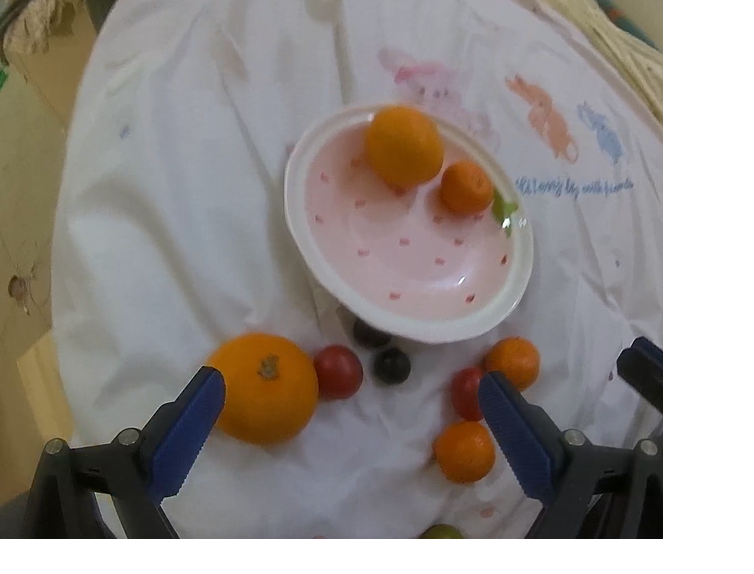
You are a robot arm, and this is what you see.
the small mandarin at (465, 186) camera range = 22 cm
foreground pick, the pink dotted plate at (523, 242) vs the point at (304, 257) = the point at (304, 257)
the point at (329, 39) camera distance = 26 cm
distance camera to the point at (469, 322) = 19 cm
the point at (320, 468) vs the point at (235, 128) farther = the point at (235, 128)
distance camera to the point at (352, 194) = 23 cm
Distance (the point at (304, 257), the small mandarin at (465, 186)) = 14 cm
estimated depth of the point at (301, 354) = 16 cm
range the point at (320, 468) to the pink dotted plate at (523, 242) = 22 cm
